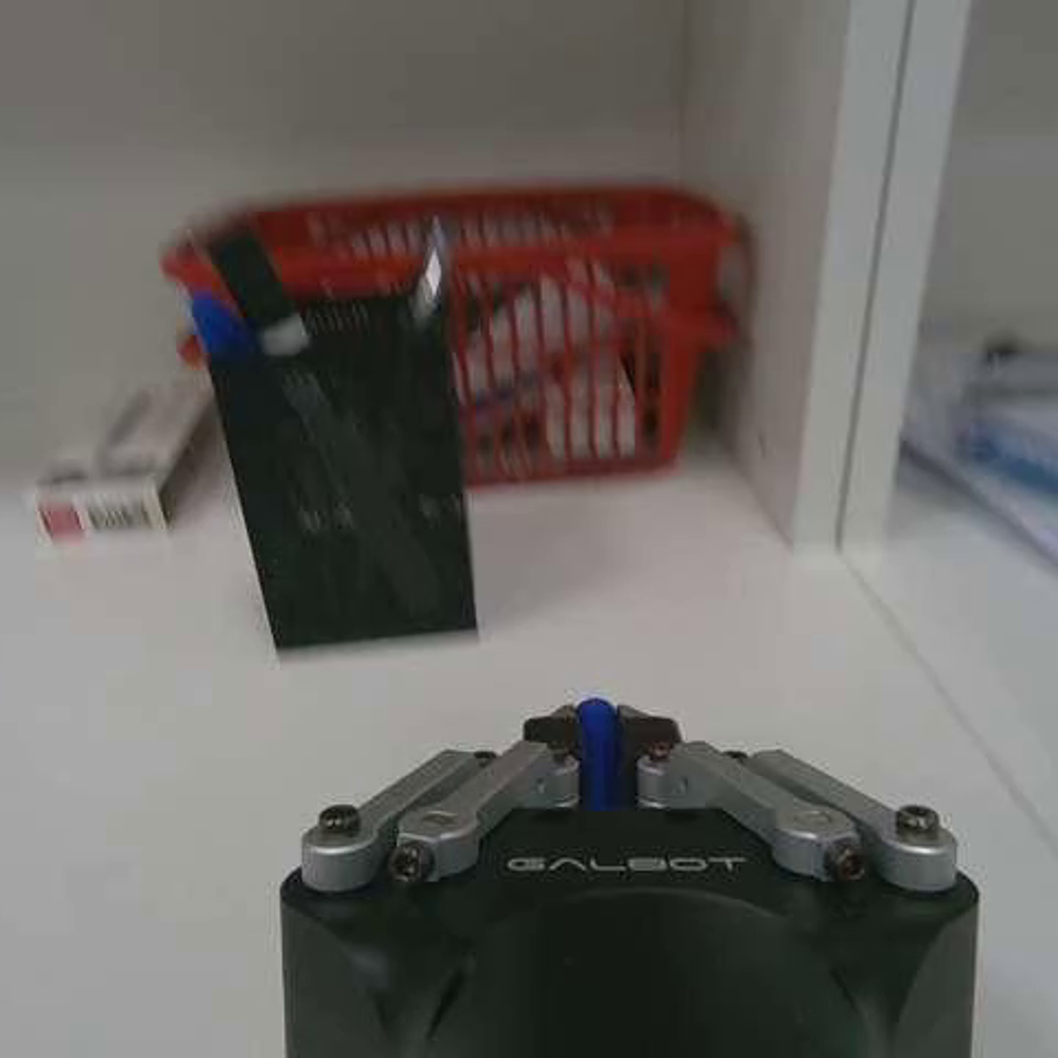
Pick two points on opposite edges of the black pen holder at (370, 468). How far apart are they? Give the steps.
Real span: about 7.1 cm
Edges: (236, 488), (460, 456)
Apparent span = sqrt((460 - 236)^2 + (488 - 456)^2) = 226 px
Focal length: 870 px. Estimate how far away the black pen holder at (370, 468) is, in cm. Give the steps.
Distance = focal length * real span / apparent span = 870 * 7.1 / 226 = 27.3 cm
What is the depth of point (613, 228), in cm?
50.0
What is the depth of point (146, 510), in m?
0.38
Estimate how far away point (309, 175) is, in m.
0.49
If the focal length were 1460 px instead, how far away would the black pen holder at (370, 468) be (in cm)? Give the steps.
Distance = focal length * real span / apparent span = 1460 * 7.1 / 226 = 45.9 cm
